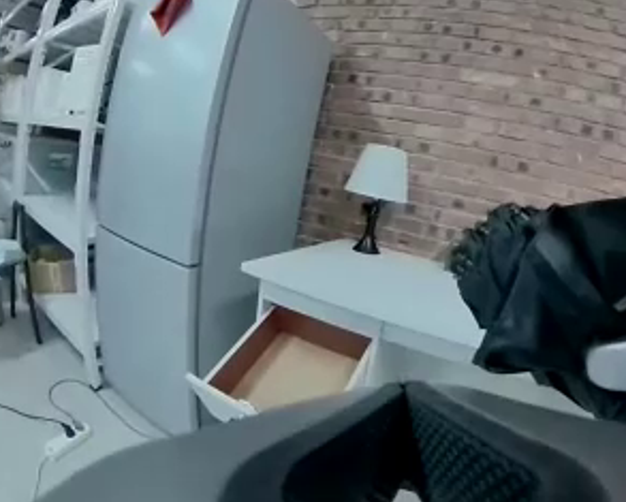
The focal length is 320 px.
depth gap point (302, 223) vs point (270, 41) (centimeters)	54.2
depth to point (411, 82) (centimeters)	109.9
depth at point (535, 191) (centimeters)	92.7
